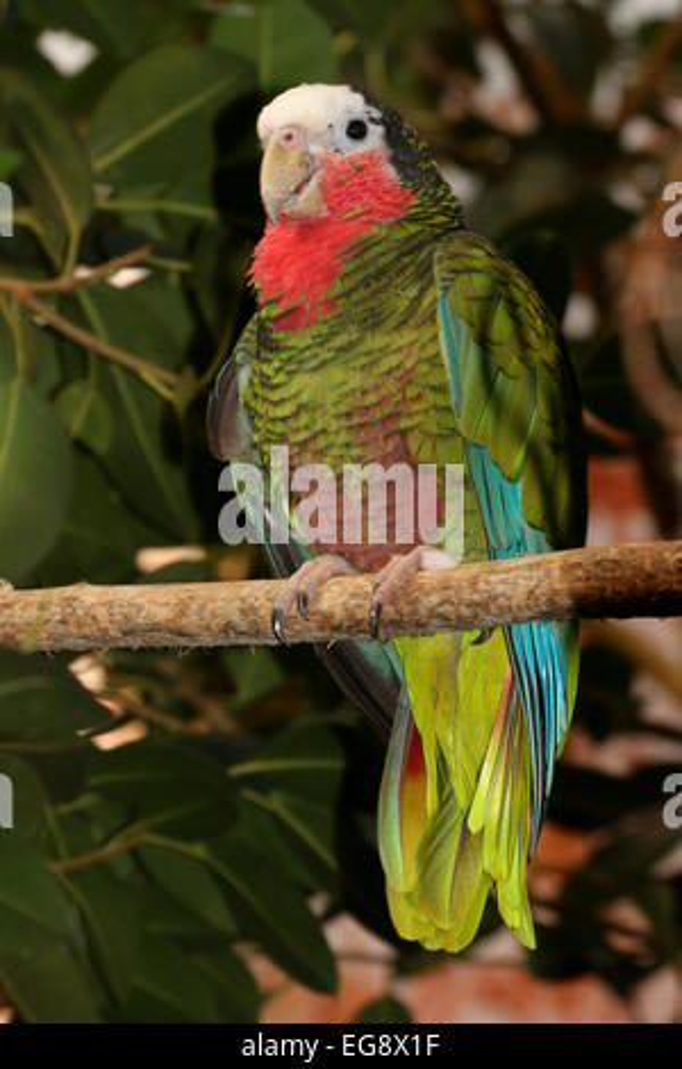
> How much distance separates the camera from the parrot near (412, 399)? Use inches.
That's 28.5 inches.
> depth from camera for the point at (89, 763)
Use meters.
0.773 meters from the camera.
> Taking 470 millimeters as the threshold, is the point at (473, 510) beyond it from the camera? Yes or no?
yes
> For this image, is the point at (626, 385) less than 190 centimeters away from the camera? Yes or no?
yes
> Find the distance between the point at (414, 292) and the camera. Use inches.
Its depth is about 28.6 inches.
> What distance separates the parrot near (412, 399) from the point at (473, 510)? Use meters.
It's about 0.043 meters.
